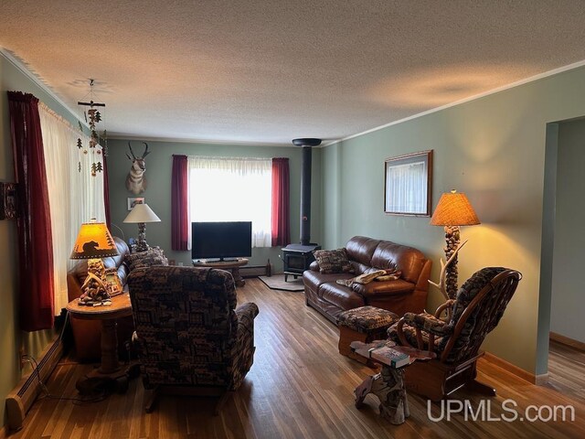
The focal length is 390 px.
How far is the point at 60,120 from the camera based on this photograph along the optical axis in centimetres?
367

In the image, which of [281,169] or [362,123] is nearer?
[362,123]

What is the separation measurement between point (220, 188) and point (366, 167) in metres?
2.73

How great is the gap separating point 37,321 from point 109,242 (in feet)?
2.47

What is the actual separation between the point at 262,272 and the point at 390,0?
6099mm

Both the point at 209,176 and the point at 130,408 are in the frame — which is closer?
the point at 130,408

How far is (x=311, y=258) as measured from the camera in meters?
6.66

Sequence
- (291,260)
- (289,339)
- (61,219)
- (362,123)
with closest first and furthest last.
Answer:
(61,219) → (289,339) → (362,123) → (291,260)

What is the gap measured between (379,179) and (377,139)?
594mm

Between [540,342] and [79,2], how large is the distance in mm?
4066

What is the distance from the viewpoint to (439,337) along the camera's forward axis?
2.93m

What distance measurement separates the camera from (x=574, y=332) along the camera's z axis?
4.15 metres

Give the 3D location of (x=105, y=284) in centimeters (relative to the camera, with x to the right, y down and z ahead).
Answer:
(-158, 55, 333)

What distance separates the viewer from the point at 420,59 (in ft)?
9.43

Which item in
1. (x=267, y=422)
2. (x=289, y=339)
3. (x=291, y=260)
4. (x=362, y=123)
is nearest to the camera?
(x=267, y=422)

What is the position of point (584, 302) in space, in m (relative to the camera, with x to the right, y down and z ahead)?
(3.01, 0.85, 4.05)

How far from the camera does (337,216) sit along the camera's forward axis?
7.16m

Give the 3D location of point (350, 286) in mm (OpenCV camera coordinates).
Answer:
(677, 784, 4594)

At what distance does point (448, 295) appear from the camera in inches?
149

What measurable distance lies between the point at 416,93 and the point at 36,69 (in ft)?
10.9

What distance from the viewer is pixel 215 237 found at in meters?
6.72

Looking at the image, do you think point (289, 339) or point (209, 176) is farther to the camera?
point (209, 176)

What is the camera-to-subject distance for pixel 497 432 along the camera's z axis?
2623 millimetres
